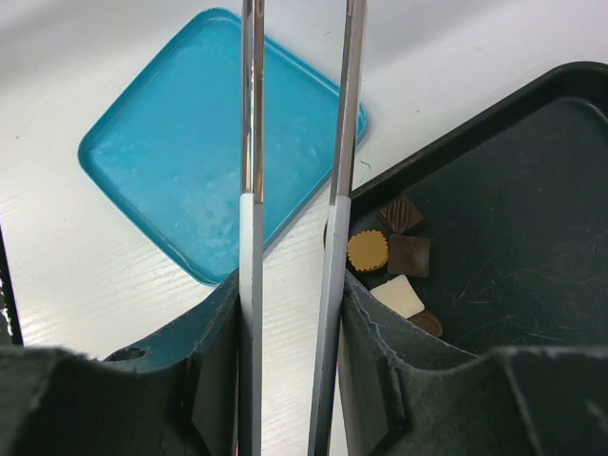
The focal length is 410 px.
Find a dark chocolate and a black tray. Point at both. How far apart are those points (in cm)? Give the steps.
Dark chocolate: pixel (410, 247), depth ≈ 27.8 cm
Black tray: pixel (553, 190), depth ≈ 28.8 cm
Difference in the image plane ≈ 11.2 cm
Depth difference = 28.8 - 27.8 = 1.0 cm
Distance = √(difference in the image plane² + depth difference²) = √(11.2² + 1.0²) = 11.2 cm
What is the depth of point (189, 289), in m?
0.314
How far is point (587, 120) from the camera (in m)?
0.295
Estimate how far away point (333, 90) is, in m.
0.329
